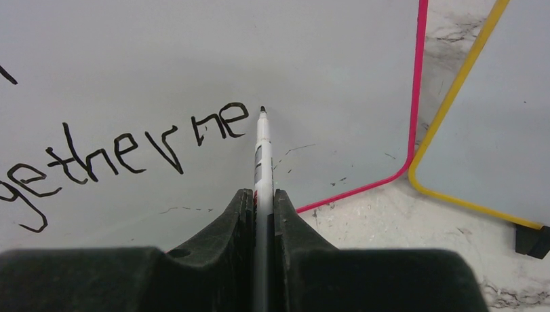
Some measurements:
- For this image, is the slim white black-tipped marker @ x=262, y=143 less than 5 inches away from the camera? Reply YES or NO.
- NO.
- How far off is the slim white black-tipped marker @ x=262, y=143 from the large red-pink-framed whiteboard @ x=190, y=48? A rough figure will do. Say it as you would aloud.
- Three inches.
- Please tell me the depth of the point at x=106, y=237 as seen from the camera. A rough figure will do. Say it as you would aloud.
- Ten inches.
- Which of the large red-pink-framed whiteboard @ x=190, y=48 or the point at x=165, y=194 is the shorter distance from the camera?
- The large red-pink-framed whiteboard @ x=190, y=48.
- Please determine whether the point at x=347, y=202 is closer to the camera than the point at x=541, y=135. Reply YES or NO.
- NO.
